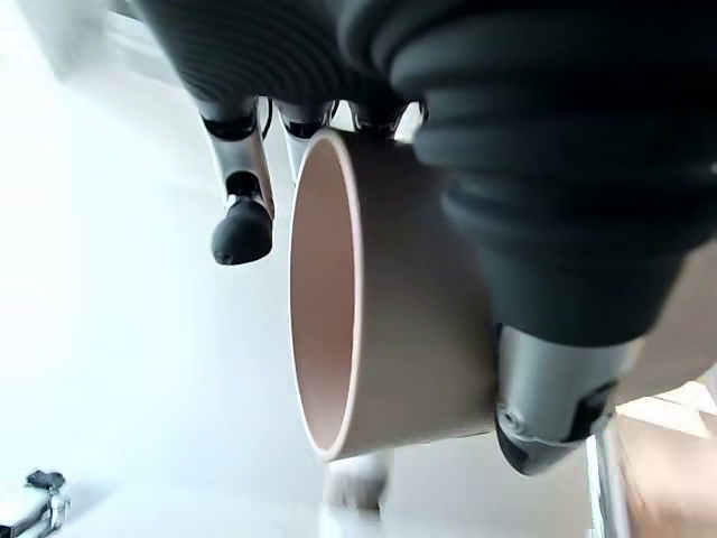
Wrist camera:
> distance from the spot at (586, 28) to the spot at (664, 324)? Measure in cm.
10.2 centimeters
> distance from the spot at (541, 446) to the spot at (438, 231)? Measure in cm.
6.0 centimeters
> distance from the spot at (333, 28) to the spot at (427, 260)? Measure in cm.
5.3 centimeters
